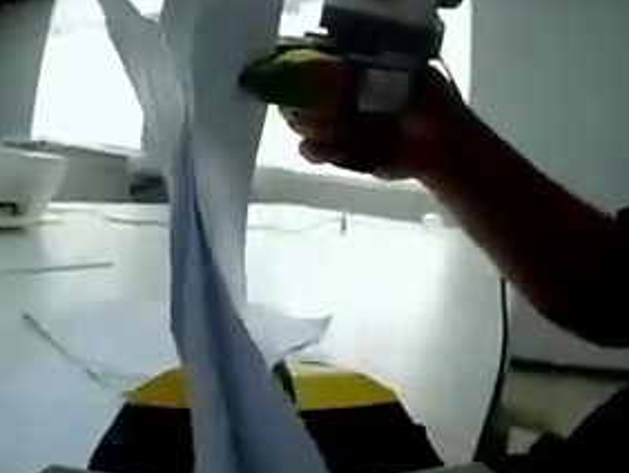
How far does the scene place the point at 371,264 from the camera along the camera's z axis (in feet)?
3.383

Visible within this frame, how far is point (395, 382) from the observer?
426 millimetres

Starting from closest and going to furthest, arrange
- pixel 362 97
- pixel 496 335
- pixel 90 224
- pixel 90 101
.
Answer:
pixel 362 97 → pixel 496 335 → pixel 90 224 → pixel 90 101

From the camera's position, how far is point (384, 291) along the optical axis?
0.799m

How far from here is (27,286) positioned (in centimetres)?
50.1

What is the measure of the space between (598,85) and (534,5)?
59.2cm

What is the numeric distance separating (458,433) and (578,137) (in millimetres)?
2394

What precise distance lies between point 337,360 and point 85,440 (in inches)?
10.62

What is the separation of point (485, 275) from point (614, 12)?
211.6 cm

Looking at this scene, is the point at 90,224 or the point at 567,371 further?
the point at 567,371

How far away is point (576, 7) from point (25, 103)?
16.637 feet

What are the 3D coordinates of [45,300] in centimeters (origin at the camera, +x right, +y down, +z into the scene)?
(-30.1, 8.5, 47.4)

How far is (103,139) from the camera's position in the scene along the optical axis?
3654 mm

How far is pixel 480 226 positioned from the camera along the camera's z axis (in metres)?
0.362

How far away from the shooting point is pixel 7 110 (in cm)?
436.5

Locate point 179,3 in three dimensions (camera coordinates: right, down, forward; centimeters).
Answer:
(-104.0, -180.9, 324.6)

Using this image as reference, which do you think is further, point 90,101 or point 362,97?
point 90,101

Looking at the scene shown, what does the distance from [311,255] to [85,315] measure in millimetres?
642

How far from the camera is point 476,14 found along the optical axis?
2410mm

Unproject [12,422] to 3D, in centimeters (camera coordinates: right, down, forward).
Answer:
(-18.5, 13.2, 24.2)

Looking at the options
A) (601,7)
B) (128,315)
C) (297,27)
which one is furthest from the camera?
(297,27)

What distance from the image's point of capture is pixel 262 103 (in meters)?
0.192

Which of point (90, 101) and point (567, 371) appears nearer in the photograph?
point (567, 371)
